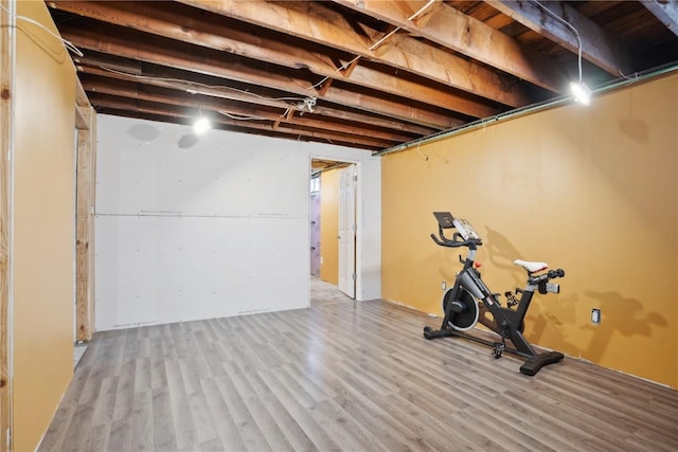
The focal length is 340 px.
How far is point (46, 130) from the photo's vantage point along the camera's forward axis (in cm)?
189

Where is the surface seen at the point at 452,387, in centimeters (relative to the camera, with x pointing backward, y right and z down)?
(-250, 85, 120)

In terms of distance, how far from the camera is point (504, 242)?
3.66 meters

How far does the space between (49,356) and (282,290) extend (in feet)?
9.99

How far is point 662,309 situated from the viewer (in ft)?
8.33

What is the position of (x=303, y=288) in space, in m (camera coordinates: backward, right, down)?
(-5.03, -0.53, 0.93)

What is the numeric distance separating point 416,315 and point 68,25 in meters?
4.49

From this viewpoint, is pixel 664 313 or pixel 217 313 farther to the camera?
pixel 217 313

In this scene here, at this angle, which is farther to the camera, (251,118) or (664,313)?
(251,118)

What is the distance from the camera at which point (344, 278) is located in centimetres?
604

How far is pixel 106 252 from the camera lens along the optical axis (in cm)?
386

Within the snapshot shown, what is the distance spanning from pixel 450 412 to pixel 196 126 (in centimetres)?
361

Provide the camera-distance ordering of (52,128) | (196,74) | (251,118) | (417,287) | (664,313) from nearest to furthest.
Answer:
(52,128), (664,313), (196,74), (251,118), (417,287)

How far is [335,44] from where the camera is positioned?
2328 mm

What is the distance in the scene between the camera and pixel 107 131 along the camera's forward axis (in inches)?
153

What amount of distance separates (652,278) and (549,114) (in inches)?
65.7

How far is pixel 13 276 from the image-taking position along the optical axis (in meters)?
1.46

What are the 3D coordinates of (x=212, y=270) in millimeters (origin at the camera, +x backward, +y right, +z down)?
(-4418, -1662, 584)

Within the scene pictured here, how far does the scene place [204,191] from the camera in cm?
438

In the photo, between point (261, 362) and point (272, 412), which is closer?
point (272, 412)

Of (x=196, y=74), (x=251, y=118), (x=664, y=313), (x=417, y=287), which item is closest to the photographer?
(x=664, y=313)

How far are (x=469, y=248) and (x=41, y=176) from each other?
334 cm

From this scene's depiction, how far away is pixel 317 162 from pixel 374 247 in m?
2.26
